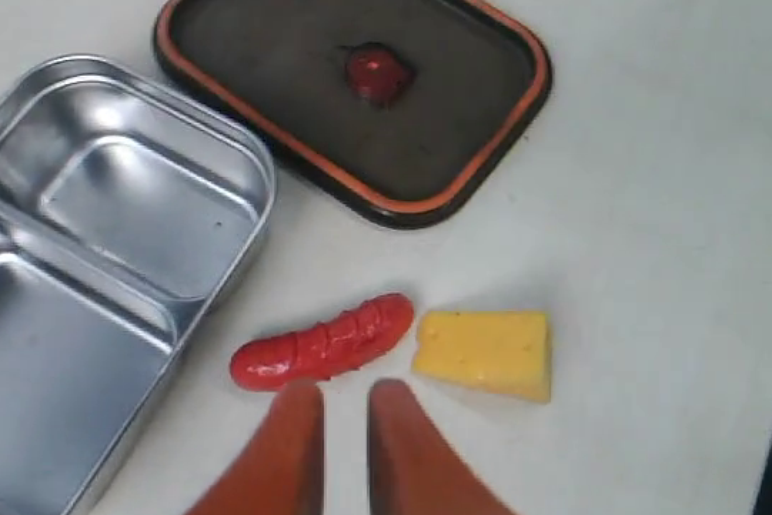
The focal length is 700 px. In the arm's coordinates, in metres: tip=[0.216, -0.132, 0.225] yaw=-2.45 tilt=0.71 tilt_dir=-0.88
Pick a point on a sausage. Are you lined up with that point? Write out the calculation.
Sausage: at (321, 351)
Going straight down, the gripper lands at: (339, 483)
Gap right in the image ≈ -0.008 m
Gap up in the image ≈ 0.059 m
Image right, in the arm's axes = (cos(yaw), sin(yaw)) = (cos(-2.45), sin(-2.45)) = (-0.770, -0.638)
Image up, in the arm's axes = (-sin(yaw), cos(yaw)) = (0.638, -0.770)
Move = gap right * image right + gap up * image up = -0.008 * (-0.770, -0.638) + 0.059 * (0.638, -0.770) = (0.044, -0.040) m
Target = tip + move = (0.216, -0.132) + (0.044, -0.040) = (0.260, -0.172) m
Distance to move = sqrt(0.044^2 + (-0.040)^2) = 0.059 m
Lined up (within 0.02 m)? 0.059 >= 0.02, so no
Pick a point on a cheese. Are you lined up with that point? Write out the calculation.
Cheese: at (490, 351)
Going straight down, the gripper lands at: (339, 483)
Gap right in the image ≈ 0.071 m
Gap up in the image ≈ 0.058 m
Image right, in the arm's axes = (cos(yaw), sin(yaw)) = (cos(-2.45), sin(-2.45)) = (-0.770, -0.638)
Image up, in the arm's axes = (-sin(yaw), cos(yaw)) = (0.638, -0.770)
Move = gap right * image right + gap up * image up = 0.071 * (-0.770, -0.638) + 0.058 * (0.638, -0.770) = (-0.018, -0.090) m
Target = tip + move = (0.216, -0.132) + (-0.018, -0.090) = (0.198, -0.222) m
Distance to move = sqrt((-0.018)^2 + (-0.090)^2) = 0.092 m
Lined up (within 0.02 m)? 0.092 >= 0.02, so no
